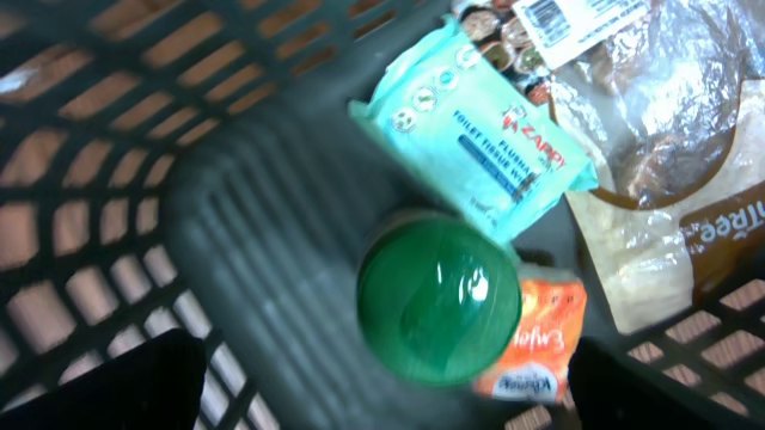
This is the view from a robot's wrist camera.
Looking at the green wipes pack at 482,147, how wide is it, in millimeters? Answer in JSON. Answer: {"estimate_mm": 69}
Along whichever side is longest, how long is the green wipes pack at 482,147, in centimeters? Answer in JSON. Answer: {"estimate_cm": 11.7}
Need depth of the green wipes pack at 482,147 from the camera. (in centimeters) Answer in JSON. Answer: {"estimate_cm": 20.7}
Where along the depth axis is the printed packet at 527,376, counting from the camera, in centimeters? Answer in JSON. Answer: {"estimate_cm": 21.1}
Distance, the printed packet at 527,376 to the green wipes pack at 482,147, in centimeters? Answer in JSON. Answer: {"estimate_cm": 12.7}
